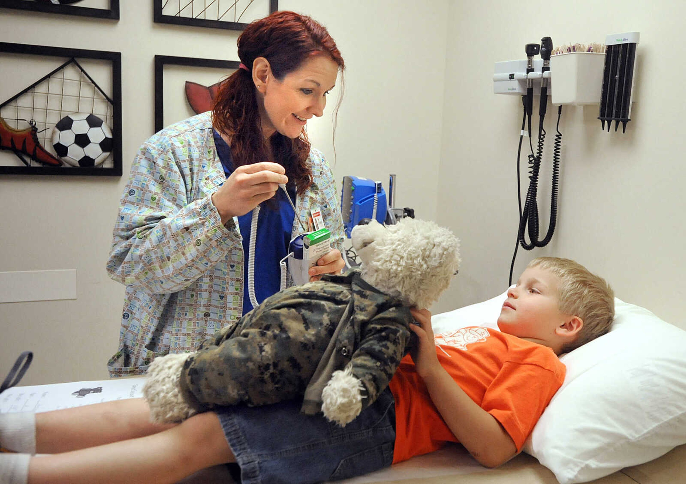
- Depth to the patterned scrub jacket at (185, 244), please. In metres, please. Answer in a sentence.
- The patterned scrub jacket at (185, 244) appears at a camera distance of 1.66 meters.
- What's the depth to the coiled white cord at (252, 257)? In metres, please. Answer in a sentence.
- From the lens, the coiled white cord at (252, 257) is about 1.80 meters away.
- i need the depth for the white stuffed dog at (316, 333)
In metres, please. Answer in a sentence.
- The white stuffed dog at (316, 333) has a depth from the camera of 1.44 meters.
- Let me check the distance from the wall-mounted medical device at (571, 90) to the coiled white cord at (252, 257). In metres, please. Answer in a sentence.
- The Euclidean distance from the wall-mounted medical device at (571, 90) to the coiled white cord at (252, 257) measures 0.80 meters.
